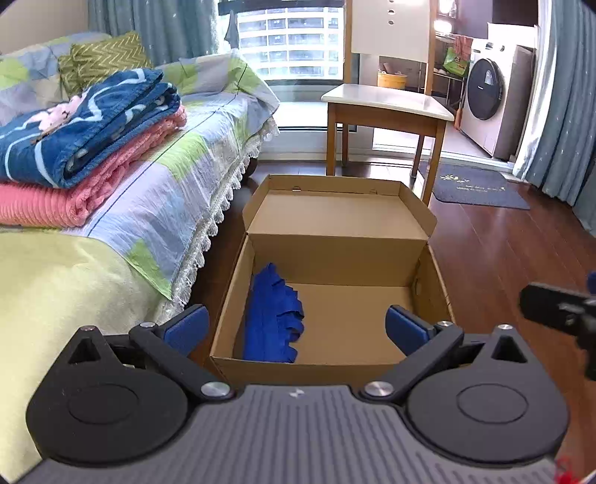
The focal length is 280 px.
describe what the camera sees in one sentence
A gripper with blue-padded fingers faces an open cardboard box with a blue item inside, on a wood floor beside a bed, with a chair and a washing machine further back.

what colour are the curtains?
Greyish blue

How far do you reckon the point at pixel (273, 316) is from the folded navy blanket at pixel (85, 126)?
0.409 m.

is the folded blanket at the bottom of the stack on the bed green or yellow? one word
Pink

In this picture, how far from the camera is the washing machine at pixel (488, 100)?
1.327 m.

